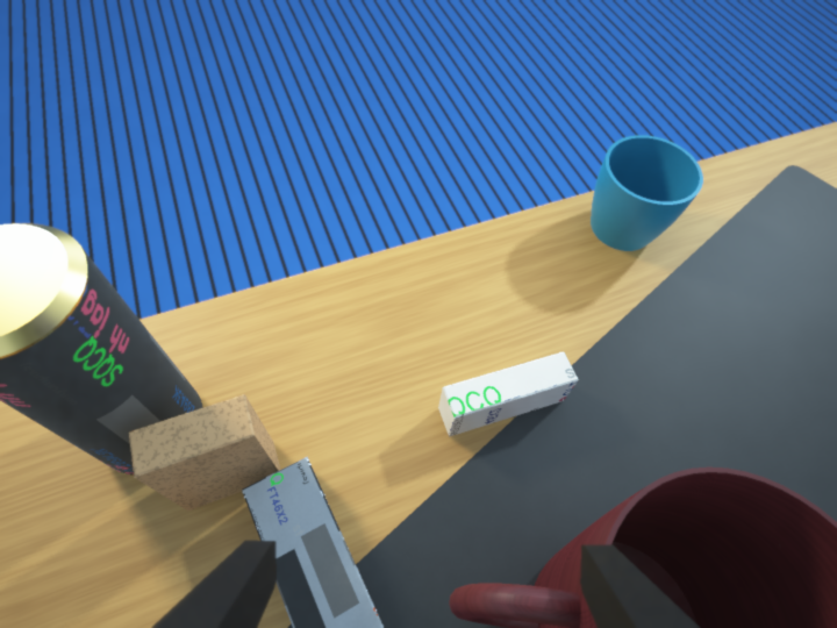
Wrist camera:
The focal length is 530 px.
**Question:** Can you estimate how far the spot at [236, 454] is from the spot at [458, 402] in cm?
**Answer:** 10

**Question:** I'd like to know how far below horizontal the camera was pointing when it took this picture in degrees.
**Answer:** 59

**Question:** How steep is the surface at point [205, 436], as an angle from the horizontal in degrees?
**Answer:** 0

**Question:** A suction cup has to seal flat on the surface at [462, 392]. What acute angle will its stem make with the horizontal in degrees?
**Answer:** 90

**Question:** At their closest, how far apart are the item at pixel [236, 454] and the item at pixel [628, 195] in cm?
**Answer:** 24

